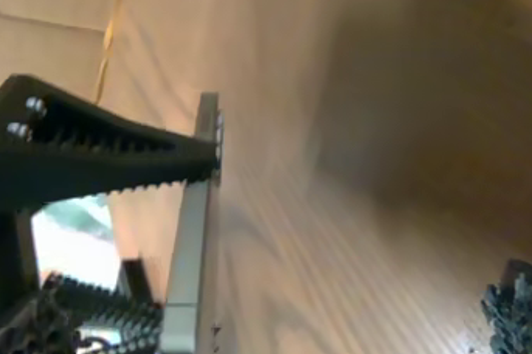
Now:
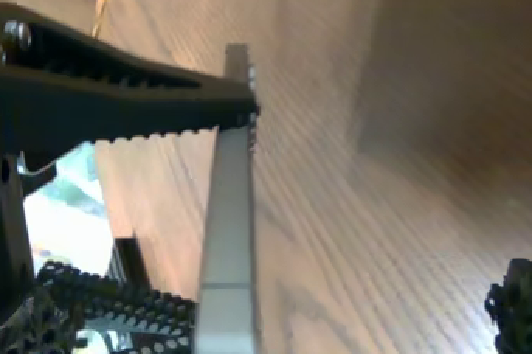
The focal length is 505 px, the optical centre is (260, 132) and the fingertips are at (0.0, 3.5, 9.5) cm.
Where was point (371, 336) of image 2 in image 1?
[342, 340]
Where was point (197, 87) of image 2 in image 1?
[172, 148]
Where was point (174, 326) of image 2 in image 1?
[154, 326]
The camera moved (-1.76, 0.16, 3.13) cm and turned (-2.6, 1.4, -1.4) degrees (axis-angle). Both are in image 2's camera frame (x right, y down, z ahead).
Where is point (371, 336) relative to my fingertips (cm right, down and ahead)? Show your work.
In image 1: (342, 340)
Lens distortion: small
Corrected for the turn = (342, 340) rotated by (2.6, -1.4, 1.4) degrees = (323, 315)
Shift in x = 323 - 371 = -48 px
Pixels from centre = 323 - 260 = 63 px
Depth = (focal length * move right - pixels from centre * move ahead) / shift = (505 * (-1.76) - 63 * 3.13) / (-48) = (-888.8 - 197.19) / (-48) = -1085.99 / (-48) = 22.6 cm
Right of the camera = (x - centre x) * depth / focal length = (371 - 260) * 22.6 / 505 = 5.0 cm
Down from the camera = (y - centre y) * depth / focal length = (336 - 132) * 22.6 / 505 = 9.1 cm
From the fingertips = (right, down, depth) - fingertips = (5.0, 9.1, 22.6) - (0.0, 3.5, 9.5) = (5.0, 5.6, 13.1) cm
Would the fingertips close on that exact spot? no
